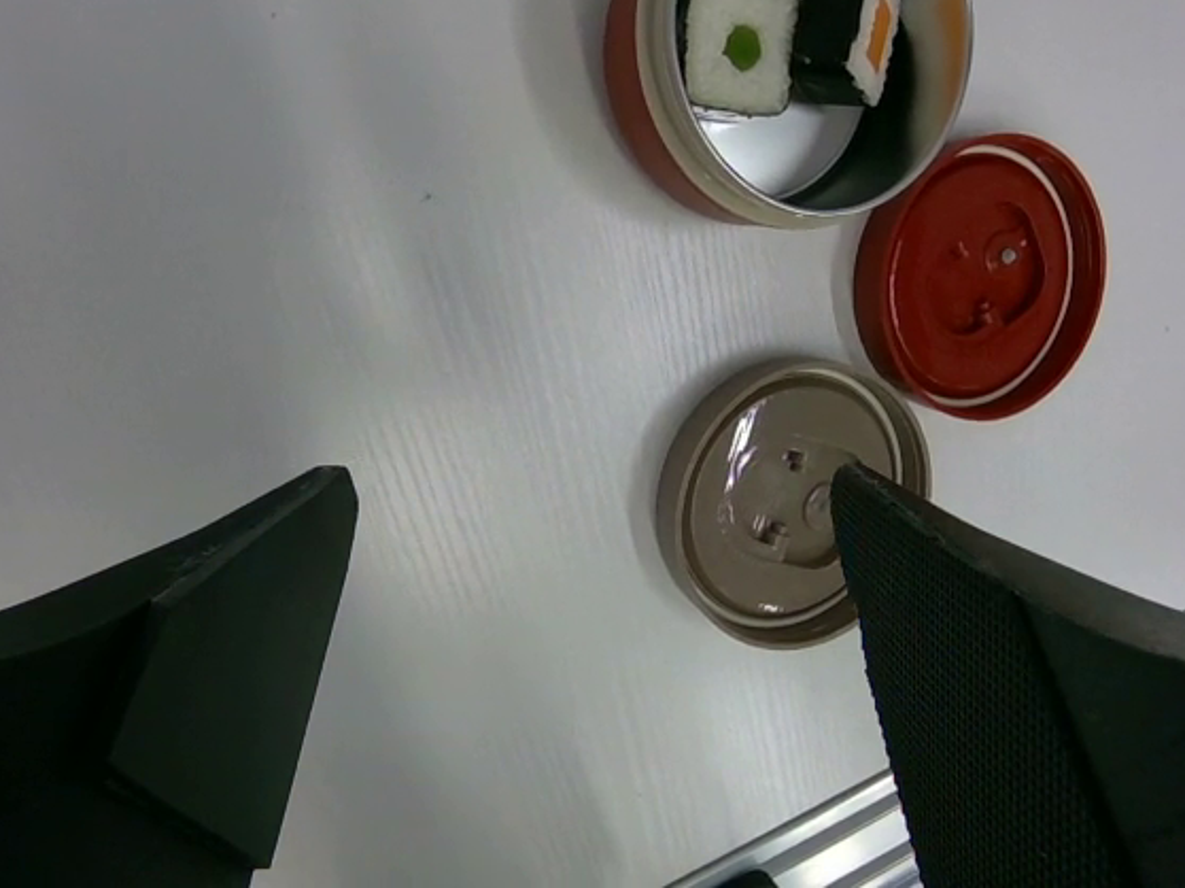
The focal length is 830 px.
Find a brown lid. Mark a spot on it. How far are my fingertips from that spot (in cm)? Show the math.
Where the fingertips would meet: pixel (585, 486), depth: about 14.9 cm
Brown lid: pixel (746, 521), depth: about 32.7 cm
Forward = object depth - fingertip depth = 32.7 - 14.9 = 17.8 cm
Right of the fingertips: about 6.5 cm
Down from the fingertips: about 3.7 cm
Straight-line distance = sqrt(forward^2 + right^2 + down^2) = sqrt(17.8^2 + 6.5^2 + 3.7^2) = 19.3 cm
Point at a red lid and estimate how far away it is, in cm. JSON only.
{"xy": [982, 270], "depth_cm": 34.8}
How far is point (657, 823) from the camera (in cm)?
34.2
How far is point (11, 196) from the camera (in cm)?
23.2
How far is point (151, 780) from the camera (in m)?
0.084
